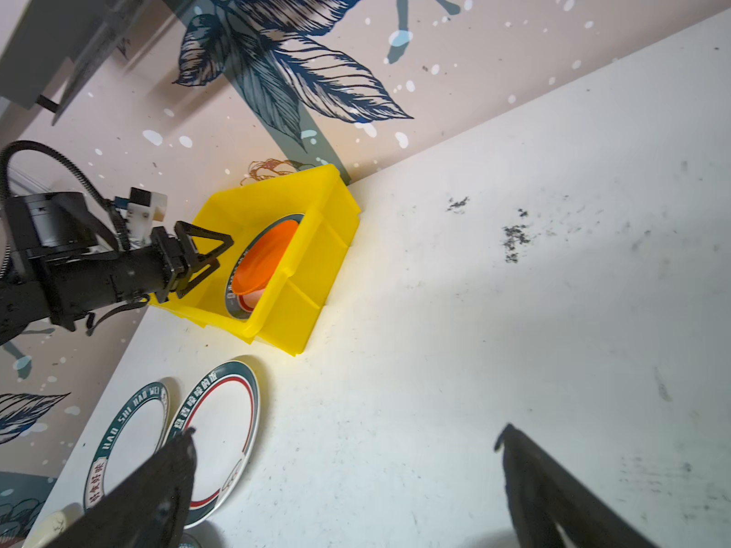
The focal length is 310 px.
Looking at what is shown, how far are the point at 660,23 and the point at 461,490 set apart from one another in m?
0.530

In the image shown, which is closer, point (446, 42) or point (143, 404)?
point (446, 42)

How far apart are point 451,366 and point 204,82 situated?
525 millimetres

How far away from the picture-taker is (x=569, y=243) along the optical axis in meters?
0.304

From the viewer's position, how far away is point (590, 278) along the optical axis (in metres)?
0.278

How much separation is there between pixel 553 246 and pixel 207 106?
54.0 cm

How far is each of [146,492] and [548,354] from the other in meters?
0.280

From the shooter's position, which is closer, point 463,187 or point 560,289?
point 560,289

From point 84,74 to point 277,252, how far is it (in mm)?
305

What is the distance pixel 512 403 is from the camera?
25.7 centimetres

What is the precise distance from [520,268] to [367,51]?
1.118 feet

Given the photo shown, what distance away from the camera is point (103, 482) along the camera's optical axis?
0.454 m

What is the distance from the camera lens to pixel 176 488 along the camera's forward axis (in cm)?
8.0

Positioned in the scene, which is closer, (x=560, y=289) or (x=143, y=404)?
(x=560, y=289)

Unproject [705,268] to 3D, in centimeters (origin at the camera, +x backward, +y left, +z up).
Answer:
(-24.3, -25.2, 0.4)

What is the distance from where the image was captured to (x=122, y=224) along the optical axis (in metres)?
0.360

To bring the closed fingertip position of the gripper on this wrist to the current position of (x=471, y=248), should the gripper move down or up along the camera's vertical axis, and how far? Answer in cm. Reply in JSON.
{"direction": "up", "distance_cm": 7.6}

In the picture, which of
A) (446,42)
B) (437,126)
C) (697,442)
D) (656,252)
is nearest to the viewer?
(697,442)

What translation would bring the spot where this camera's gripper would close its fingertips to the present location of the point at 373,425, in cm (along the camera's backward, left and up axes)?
(-21.0, -1.3, -9.0)

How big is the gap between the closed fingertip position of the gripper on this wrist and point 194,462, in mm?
50

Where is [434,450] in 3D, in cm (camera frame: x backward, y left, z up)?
(-26.8, -5.8, -14.0)

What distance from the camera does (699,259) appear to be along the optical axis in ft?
0.812

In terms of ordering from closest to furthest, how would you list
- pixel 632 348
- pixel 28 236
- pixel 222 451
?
pixel 632 348
pixel 28 236
pixel 222 451

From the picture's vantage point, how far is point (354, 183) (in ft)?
1.823

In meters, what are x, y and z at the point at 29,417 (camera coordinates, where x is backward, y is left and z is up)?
(-0.577, 0.667, -0.266)

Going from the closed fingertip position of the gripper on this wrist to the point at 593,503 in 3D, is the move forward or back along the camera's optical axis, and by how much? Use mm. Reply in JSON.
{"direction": "back", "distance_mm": 26}

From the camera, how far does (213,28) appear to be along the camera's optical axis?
413 millimetres
